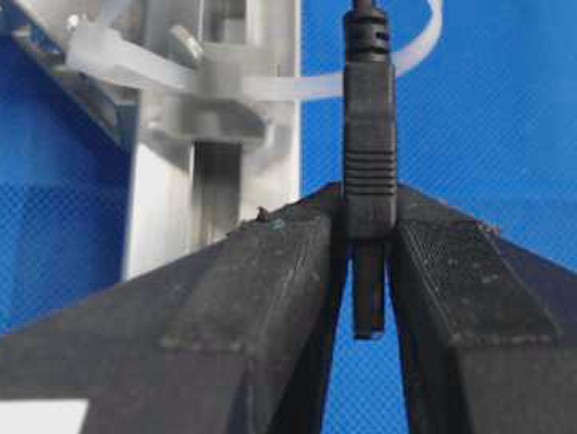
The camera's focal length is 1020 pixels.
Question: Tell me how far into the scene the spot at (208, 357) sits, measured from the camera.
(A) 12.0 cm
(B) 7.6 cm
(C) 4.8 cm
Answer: (B) 7.6 cm

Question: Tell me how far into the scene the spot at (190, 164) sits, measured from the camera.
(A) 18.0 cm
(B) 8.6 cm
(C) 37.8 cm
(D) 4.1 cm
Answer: (A) 18.0 cm

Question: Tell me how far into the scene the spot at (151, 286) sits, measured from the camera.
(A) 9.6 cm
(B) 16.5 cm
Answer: (A) 9.6 cm

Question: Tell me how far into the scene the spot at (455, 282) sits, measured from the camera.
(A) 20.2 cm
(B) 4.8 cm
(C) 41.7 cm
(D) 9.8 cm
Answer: (D) 9.8 cm

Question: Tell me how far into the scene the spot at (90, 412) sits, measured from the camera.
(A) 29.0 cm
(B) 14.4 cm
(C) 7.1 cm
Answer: (C) 7.1 cm

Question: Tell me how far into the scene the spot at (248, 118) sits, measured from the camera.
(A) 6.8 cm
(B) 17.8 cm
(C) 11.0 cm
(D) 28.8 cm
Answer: (B) 17.8 cm

